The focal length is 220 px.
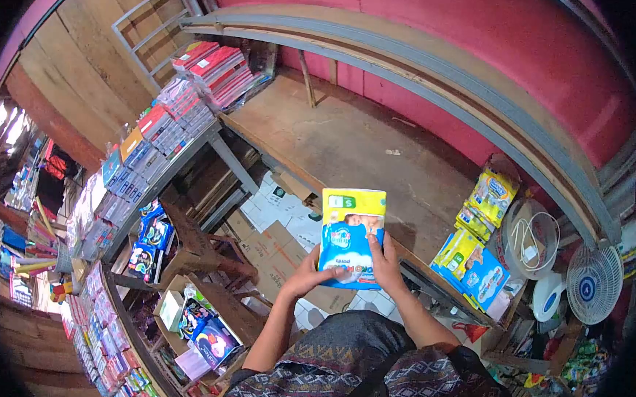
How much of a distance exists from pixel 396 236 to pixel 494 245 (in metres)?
0.349

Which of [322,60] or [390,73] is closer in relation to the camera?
[390,73]

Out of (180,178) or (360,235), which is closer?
(360,235)

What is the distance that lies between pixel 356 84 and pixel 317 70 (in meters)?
0.225

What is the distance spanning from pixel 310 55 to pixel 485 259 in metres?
1.173

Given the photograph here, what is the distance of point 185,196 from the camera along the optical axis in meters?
1.582

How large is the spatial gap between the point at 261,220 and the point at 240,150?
546 mm

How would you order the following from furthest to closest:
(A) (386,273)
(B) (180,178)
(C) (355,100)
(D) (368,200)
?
1. (B) (180,178)
2. (C) (355,100)
3. (D) (368,200)
4. (A) (386,273)

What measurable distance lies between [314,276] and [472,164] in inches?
31.83

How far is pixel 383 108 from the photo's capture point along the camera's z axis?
36.58 inches

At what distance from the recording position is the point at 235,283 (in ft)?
4.415

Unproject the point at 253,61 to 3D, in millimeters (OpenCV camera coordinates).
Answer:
(-385, -831, 1131)

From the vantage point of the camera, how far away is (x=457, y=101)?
0.369 meters

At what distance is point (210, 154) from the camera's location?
5.019 feet

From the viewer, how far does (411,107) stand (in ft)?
2.838

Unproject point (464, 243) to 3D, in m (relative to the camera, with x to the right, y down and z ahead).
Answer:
(0.426, 0.130, 0.540)

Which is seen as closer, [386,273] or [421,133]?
[386,273]

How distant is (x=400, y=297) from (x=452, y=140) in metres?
0.743

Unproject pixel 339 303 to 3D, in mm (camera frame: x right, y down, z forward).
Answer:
(140, 674, 1324)

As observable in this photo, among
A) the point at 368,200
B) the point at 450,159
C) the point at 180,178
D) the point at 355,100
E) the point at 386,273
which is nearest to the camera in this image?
the point at 386,273

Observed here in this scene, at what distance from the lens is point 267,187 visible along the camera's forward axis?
68.17 inches

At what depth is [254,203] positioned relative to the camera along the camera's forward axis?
65.80 inches

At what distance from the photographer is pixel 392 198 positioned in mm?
758
